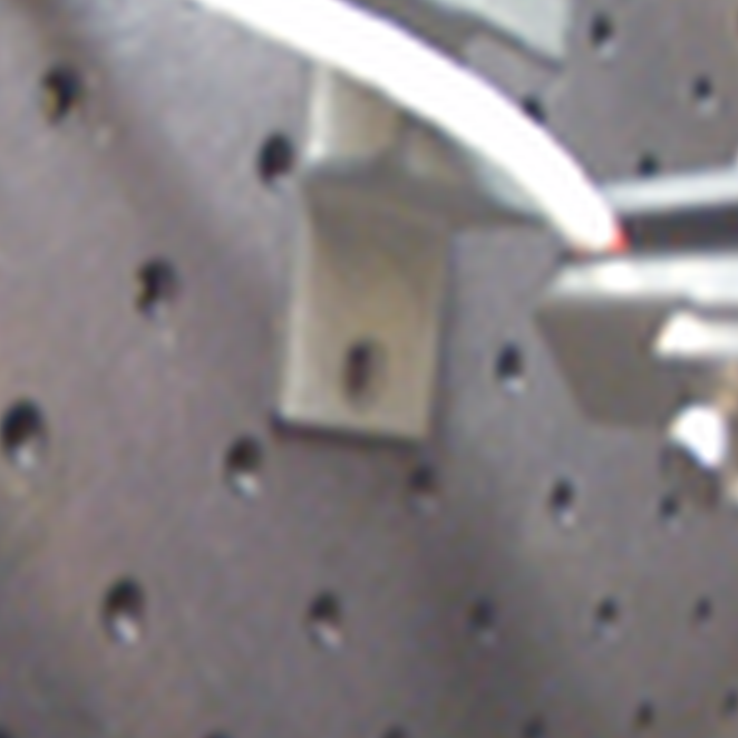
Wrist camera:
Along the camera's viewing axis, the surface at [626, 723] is 20.4 centimetres out.
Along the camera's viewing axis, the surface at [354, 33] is 12.2 centimetres out.
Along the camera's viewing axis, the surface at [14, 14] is 12.5 centimetres out.
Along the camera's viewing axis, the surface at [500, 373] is 18.7 centimetres out.
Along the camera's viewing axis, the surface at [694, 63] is 20.7 centimetres out.
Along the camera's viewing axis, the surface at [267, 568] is 15.2 centimetres out.
